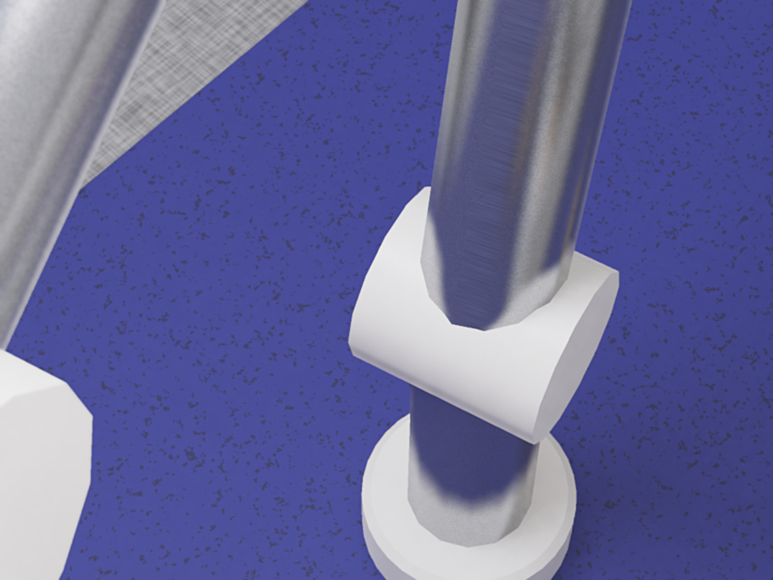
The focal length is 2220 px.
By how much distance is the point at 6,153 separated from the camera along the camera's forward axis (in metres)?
0.31

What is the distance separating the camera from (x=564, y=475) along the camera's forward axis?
102.1 centimetres

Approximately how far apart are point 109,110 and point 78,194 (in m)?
0.81

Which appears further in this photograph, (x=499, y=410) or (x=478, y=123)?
(x=499, y=410)

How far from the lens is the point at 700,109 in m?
1.17

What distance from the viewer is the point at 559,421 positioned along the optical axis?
1074mm

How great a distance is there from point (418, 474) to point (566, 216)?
0.683 feet

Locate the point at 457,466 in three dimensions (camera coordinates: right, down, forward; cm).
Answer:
(3.0, 7.4, 93.4)

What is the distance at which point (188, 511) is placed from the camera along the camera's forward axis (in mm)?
1049

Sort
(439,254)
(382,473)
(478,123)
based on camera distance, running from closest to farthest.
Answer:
(478,123) → (439,254) → (382,473)

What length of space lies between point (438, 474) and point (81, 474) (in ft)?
2.01

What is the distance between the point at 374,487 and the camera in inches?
40.04

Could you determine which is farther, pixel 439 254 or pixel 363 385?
pixel 363 385

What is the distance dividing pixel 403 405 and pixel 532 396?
0.24 m

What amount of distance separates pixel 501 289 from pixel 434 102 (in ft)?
1.19

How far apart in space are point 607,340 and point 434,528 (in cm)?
15.6

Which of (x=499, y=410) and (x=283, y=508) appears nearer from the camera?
(x=499, y=410)

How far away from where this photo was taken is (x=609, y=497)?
1.05 m

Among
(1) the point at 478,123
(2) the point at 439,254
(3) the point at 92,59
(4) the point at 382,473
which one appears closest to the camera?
(3) the point at 92,59

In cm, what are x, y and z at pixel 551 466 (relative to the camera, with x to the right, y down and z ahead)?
(7.6, 8.1, 102.3)

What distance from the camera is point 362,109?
1166 millimetres

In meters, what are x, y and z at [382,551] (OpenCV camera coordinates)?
(-0.002, 0.118, 1.006)

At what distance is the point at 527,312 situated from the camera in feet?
2.74
